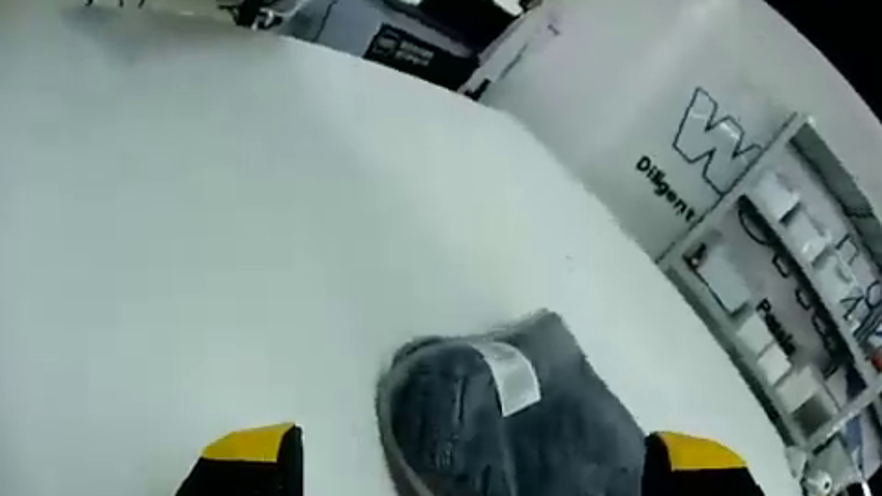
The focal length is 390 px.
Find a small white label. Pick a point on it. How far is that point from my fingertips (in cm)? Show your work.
Where the fingertips would meet: pixel (498, 416), depth ≈ 12.8 cm
Small white label: pixel (519, 388), depth ≈ 20.4 cm
Forward = object depth − fingertip depth = 20.4 − 12.8 = 7.6 cm
Right of the fingertips ≈ 1.8 cm
Down from the fingertips ≈ 1.6 cm
Straight-line distance = √(forward² + right² + down²) = √(7.6² + 1.8² + 1.6²) = 8.0 cm
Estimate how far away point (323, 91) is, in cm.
39.8
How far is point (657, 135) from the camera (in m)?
2.338
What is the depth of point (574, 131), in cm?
255.7
